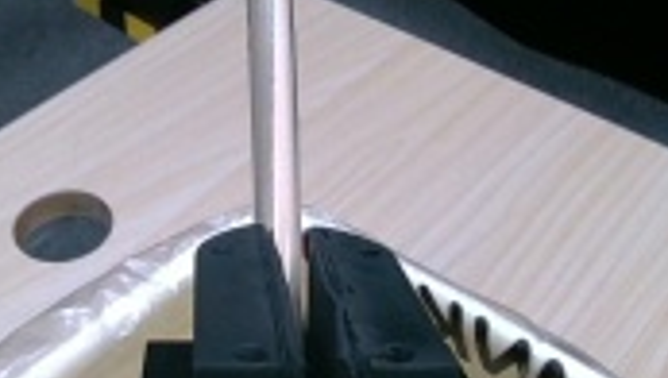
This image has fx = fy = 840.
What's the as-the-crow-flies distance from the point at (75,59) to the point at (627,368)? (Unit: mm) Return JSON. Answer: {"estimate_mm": 1352}
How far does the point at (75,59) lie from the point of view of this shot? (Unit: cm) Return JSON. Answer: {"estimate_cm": 153.5}
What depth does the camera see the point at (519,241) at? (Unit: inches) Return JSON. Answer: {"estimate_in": 16.5}
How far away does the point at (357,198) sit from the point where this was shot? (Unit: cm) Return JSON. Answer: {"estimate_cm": 43.1}
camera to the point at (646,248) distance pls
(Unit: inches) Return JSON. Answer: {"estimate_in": 16.6}
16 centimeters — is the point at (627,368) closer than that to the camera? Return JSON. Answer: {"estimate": false}
